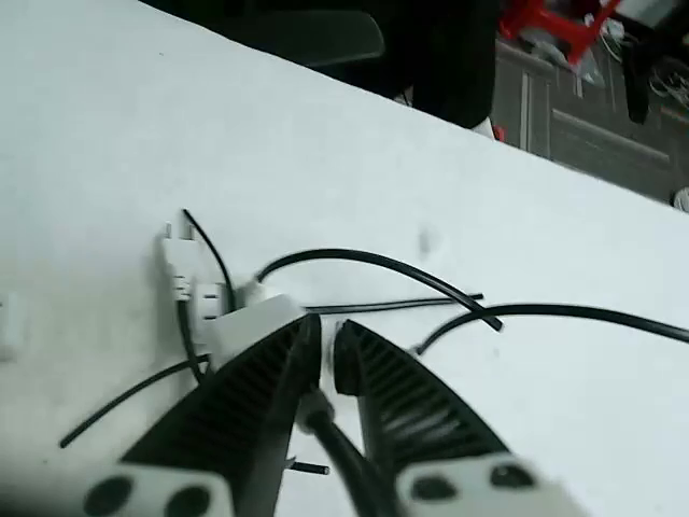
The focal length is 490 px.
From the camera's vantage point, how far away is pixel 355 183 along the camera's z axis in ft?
1.107

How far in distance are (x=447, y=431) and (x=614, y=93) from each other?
1925 mm

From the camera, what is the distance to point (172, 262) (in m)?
0.280

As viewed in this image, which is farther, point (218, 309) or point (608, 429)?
point (608, 429)

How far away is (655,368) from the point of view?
0.342 m

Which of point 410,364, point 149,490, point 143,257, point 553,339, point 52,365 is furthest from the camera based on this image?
point 553,339

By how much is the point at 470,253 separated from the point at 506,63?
147.0 centimetres

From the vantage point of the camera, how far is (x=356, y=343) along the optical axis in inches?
4.76

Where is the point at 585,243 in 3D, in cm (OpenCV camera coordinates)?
(18.7, -0.6, 37.2)

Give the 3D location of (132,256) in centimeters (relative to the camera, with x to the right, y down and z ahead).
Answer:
(-11.5, 0.3, 27.5)

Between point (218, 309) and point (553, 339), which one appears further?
point (553, 339)

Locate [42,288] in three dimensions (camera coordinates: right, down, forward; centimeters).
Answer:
(-15.4, 1.9, 25.6)

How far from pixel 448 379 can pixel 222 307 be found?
5.60 inches

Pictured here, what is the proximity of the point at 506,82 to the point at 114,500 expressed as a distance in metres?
1.684

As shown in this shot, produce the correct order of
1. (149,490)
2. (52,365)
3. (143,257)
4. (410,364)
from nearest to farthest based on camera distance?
(149,490) < (410,364) < (52,365) < (143,257)

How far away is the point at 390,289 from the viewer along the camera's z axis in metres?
0.311

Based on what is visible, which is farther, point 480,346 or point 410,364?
point 480,346

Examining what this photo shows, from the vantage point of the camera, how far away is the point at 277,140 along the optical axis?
334mm

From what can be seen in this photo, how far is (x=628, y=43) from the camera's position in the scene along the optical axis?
5.935ft

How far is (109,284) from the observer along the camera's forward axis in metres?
0.265

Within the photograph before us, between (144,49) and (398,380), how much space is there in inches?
12.61

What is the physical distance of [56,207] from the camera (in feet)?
0.904

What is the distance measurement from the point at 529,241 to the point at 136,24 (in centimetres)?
31.9
